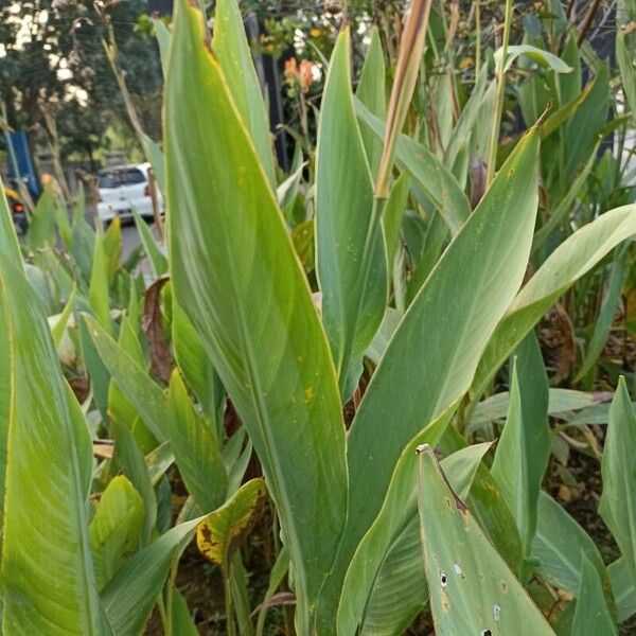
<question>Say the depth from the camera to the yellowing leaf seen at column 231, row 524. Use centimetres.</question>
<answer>The camera is 95.1 cm from the yellowing leaf seen at column 231, row 524.</answer>
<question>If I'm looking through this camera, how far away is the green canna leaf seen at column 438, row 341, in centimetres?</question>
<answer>About 86.9 cm from the camera.</answer>
